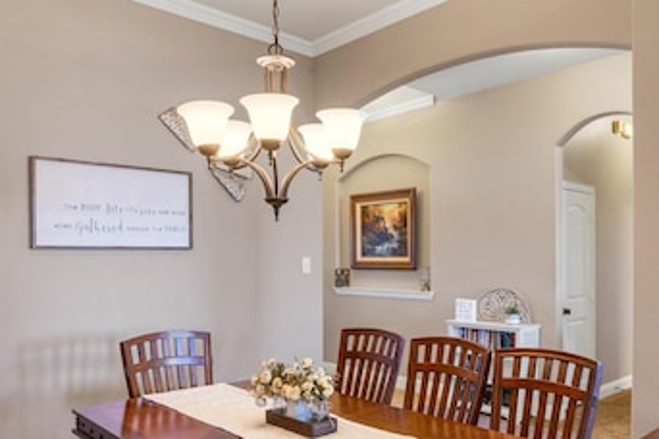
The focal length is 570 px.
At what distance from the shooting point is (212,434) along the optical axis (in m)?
1.94

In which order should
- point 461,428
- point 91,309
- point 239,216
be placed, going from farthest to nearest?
point 239,216, point 91,309, point 461,428

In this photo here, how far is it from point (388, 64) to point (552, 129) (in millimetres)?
1831

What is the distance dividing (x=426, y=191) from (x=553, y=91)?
1.59m

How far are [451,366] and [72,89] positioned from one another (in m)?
2.46

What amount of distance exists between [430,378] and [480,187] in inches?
127

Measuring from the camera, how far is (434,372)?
7.68 feet

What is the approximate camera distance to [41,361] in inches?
120

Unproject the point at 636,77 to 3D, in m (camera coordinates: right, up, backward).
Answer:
(1.34, 0.61, -2.46)

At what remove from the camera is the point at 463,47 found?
327cm

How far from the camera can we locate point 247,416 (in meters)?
2.13

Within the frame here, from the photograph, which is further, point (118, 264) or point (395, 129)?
point (395, 129)

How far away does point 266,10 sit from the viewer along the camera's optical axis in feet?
12.2

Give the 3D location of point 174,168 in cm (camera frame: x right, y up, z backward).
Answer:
(-91, 29, -356)

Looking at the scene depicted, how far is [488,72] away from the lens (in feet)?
15.8

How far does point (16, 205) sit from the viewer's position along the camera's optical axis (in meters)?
3.05

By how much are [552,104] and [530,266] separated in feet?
4.50

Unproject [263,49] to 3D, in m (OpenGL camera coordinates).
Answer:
(-0.42, 1.12, -4.01)

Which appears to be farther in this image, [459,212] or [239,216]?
[459,212]

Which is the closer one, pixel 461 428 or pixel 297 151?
pixel 461 428

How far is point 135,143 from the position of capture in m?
3.43

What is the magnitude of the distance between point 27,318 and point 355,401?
179 centimetres

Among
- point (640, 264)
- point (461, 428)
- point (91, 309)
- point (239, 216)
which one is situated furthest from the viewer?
point (239, 216)
